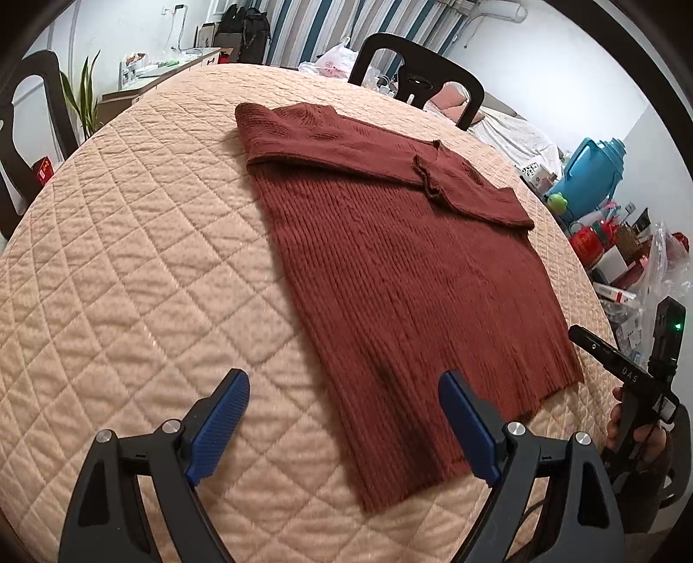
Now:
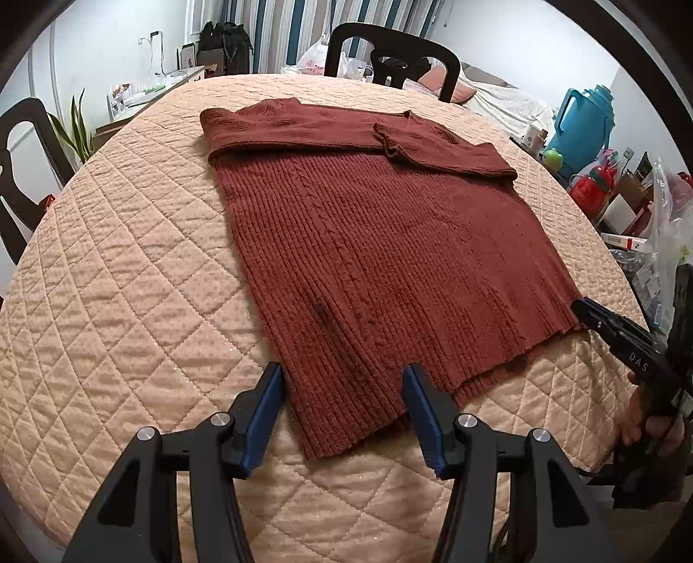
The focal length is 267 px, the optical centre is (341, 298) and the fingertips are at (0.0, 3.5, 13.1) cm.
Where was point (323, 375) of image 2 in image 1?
[383, 435]
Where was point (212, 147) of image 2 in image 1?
[253, 152]
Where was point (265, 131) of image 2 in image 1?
[310, 144]
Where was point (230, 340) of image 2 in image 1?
[288, 397]
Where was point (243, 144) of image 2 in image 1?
[290, 157]
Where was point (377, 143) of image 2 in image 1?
[418, 179]
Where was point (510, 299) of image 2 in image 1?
[525, 359]
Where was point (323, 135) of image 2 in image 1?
[367, 160]
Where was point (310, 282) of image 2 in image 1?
[372, 341]
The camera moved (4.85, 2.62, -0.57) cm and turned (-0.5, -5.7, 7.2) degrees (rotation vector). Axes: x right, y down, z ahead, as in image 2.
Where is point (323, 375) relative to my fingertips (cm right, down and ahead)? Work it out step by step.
In image 1: (383, 435)
Lens distortion: significant, but it mostly cancels in the depth
With the camera's turn undone = (383, 435) rotated by (0.5, 5.7, -7.2) degrees = (428, 427)
Shift in x = 428 − 323 = 105 px
Pixels from centre = 428 − 341 = 87 px
Depth = (focal length × move right − pixels from centre × move ahead) ÷ shift = (267 × 4.85 − 87 × (-0.57)) ÷ 105 = (1294.95 − (-49.59)) ÷ 105 = 1344.54 ÷ 105 = 12.8 cm
Right of the camera = (x − centre x) × depth ÷ focal length = (323 − 341) × 12.8 ÷ 267 = -0.9 cm
Down from the camera = (y − centre y) × depth ÷ focal length = (375 − 298) × 12.8 ÷ 267 = 3.7 cm
From the fingertips = (right, down, depth) − fingertips = (-0.9, 3.7, 12.8) − (0.0, 3.5, 13.1) = (-0.9, 0.2, -0.3) cm
Between the fingers? yes
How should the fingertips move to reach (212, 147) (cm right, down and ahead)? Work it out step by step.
In image 1: (253, 152)
Lens distortion: too large to triangulate
Estimated depth ≈ 18.5 cm
Right of the camera ≈ -11.2 cm
Down from the camera ≈ -13.1 cm
From the fingertips = (right, down, depth) − fingertips = (-11.2, -13.1, 18.5) − (0.0, 3.5, 13.1) = (-11.2, -16.6, 5.4) cm
Between the fingers? no
